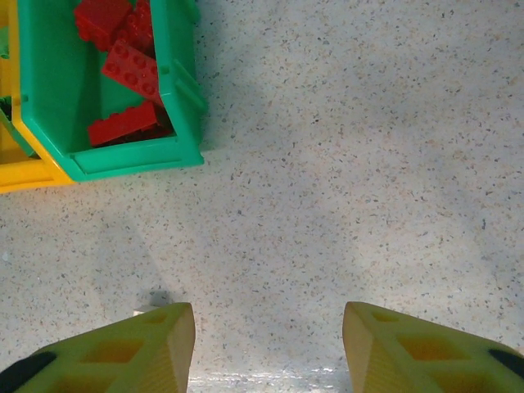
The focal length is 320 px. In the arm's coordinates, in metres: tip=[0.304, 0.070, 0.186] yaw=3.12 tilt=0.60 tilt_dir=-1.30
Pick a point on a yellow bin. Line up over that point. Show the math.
Yellow bin: at (22, 172)
Spot straight below the gripper: (308, 265)
Offset right in the image: about -0.244 m
Offset up in the image: about 0.081 m
Image right, in the arm's axes = (cos(yaw), sin(yaw)) = (cos(3.12), sin(3.12)) = (-1.000, 0.022)
Image up, in the arm's axes = (-sin(yaw), cos(yaw)) = (-0.022, -1.000)
Move = offset right * image right + offset up * image up = -0.244 * (-1.000, 0.022) + 0.081 * (-0.022, -1.000) = (0.242, -0.086) m
New position = tip + move = (0.304, 0.070) + (0.242, -0.086) = (0.546, -0.016) m
Distance to move = sqrt(0.242^2 + (-0.086)^2) = 0.257 m
Already lined up (within 0.02 m)? 0.257 >= 0.02, so no
